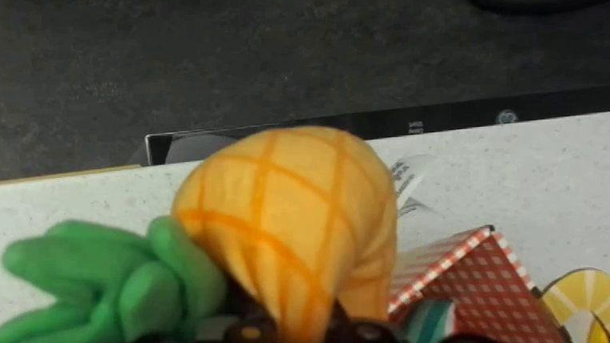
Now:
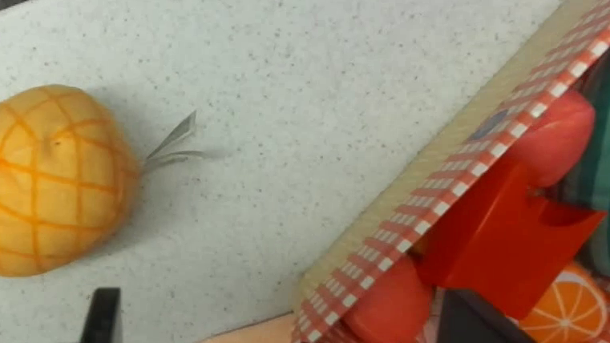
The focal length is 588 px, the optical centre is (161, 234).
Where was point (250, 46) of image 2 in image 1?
hidden
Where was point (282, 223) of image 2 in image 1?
out of view
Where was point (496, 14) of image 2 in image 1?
hidden
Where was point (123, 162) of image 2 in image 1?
hidden
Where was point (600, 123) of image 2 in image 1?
out of view
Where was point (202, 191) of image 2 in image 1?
out of view
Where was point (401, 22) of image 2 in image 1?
hidden
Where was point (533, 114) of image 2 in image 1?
out of view
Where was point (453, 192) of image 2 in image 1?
out of view
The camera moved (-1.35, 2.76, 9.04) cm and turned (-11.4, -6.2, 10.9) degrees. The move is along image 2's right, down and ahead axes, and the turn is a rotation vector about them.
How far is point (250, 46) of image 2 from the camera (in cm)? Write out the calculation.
In image 1: hidden, so can't triangulate
Depth by eye ~ 31.8 cm
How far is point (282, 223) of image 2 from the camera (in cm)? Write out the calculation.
In image 1: out of view, so can't triangulate
Depth by eye ~ 34.5 cm
